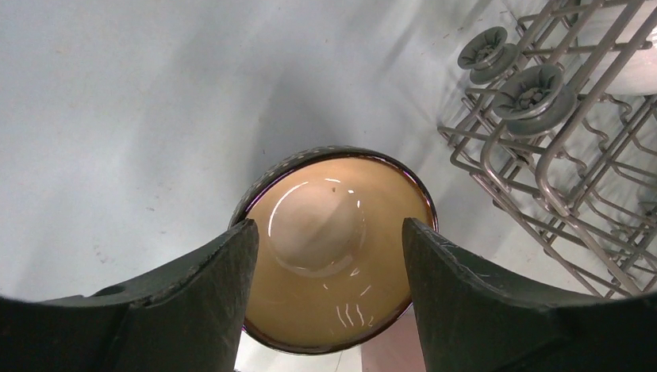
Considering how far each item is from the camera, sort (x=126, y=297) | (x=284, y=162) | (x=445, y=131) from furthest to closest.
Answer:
(x=445, y=131)
(x=284, y=162)
(x=126, y=297)

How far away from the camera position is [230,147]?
0.19 meters

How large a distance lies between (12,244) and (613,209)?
462 millimetres

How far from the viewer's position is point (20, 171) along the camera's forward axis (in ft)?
0.53

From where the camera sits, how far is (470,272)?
0.09 meters

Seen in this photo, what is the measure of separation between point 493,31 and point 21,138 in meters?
0.25

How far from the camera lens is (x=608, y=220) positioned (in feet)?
1.06

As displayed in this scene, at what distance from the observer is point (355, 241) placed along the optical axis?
216 mm

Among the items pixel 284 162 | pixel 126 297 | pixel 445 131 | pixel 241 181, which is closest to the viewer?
pixel 126 297

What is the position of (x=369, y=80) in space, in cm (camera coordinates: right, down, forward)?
(2.5, -6.4, 20.7)

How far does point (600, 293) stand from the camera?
0.35 metres

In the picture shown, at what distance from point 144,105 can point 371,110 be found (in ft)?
0.42

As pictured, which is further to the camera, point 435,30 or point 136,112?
point 435,30

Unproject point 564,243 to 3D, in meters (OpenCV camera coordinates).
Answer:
(0.221, 0.053, 0.315)

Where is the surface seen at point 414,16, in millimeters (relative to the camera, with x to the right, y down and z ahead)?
(52, -102, 204)

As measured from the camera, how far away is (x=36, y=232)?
0.565 ft

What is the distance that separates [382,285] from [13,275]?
195mm

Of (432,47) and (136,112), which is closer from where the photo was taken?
(136,112)

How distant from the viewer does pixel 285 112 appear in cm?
19.6

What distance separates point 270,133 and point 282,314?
0.328ft

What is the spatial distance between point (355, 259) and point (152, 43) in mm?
161

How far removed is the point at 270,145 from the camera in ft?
0.65
